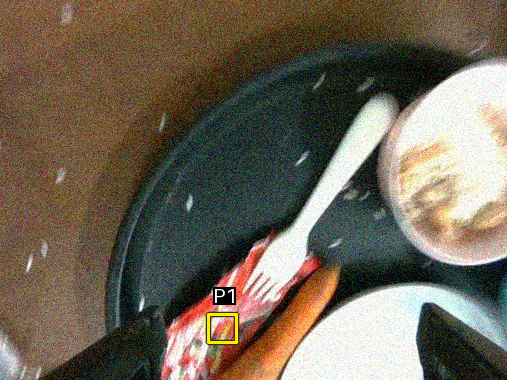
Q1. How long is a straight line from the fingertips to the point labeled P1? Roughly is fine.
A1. 17 cm.

